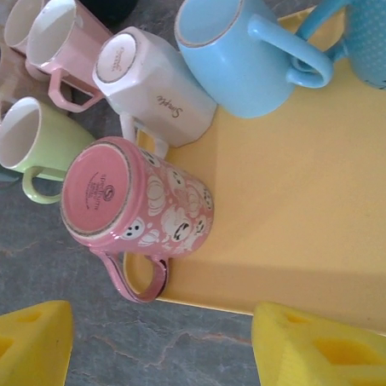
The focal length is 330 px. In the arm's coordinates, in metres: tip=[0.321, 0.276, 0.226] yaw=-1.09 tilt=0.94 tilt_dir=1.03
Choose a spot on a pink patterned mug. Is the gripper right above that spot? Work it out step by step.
Pink patterned mug: at (137, 203)
Where the gripper would land: (317, 304)
Error right in the picture: about -0.084 m
Error up in the picture: about 0.066 m
Picture right, in the arm's axes = (cos(yaw), sin(yaw)) = (cos(-1.09), sin(-1.09)) = (0.462, -0.887)
Picture up, in the arm's axes = (-sin(yaw), cos(yaw)) = (0.887, 0.462)
Move = error right * picture right + error up * picture up = -0.084 * (0.462, -0.887) + 0.066 * (0.887, 0.462) = (0.020, 0.105) m
New position = tip + move = (0.321, 0.276) + (0.020, 0.105) = (0.341, 0.381) m
Length of the move = sqrt(0.020^2 + 0.105^2) = 0.107 m
Lined up (within 0.02 m)? 0.107 >= 0.02, so no
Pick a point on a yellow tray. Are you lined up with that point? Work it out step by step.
Yellow tray: at (312, 203)
Where the gripper would land: (317, 304)
Error right in the picture: about 0.007 m
Error up in the picture: about 0.078 m
Picture right, in the arm's axes = (cos(yaw), sin(yaw)) = (cos(-1.09), sin(-1.09)) = (0.462, -0.887)
Picture up, in the arm's axes = (-sin(yaw), cos(yaw)) = (0.887, 0.462)
Move = error right * picture right + error up * picture up = 0.007 * (0.462, -0.887) + 0.078 * (0.887, 0.462) = (0.072, 0.030) m
New position = tip + move = (0.321, 0.276) + (0.072, 0.030) = (0.393, 0.306) m
Length of the move = sqrt(0.072^2 + 0.030^2) = 0.078 m
Lined up (within 0.02 m)? 0.078 >= 0.02, so no
